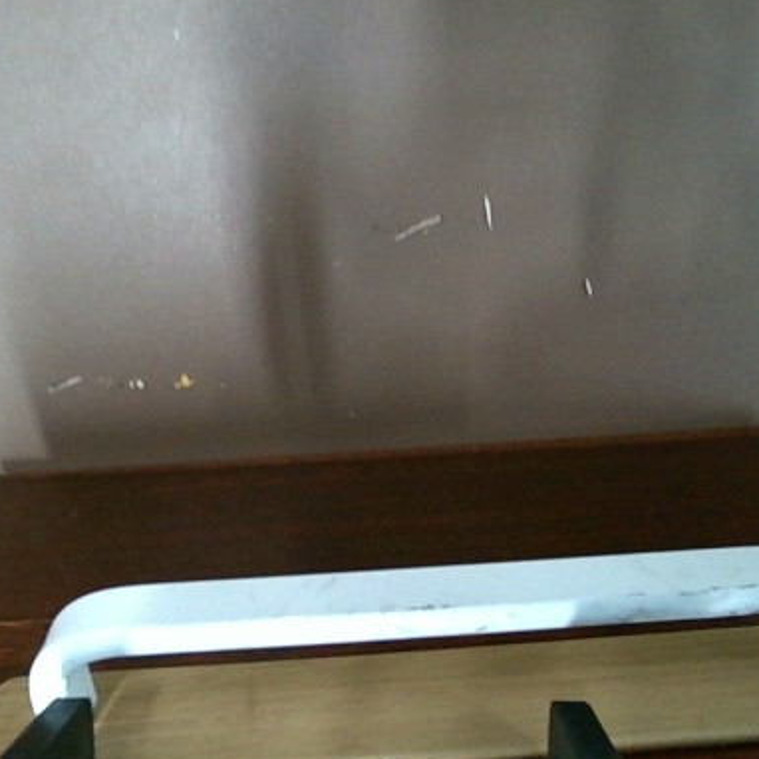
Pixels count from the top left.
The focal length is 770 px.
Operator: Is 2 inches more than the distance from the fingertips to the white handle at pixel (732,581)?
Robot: nope
